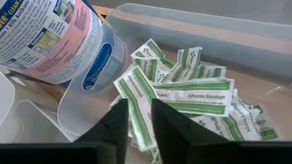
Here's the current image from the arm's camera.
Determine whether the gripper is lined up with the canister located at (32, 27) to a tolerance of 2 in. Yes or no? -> No.
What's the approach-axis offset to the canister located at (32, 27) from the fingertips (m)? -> Roughly 0.036 m.
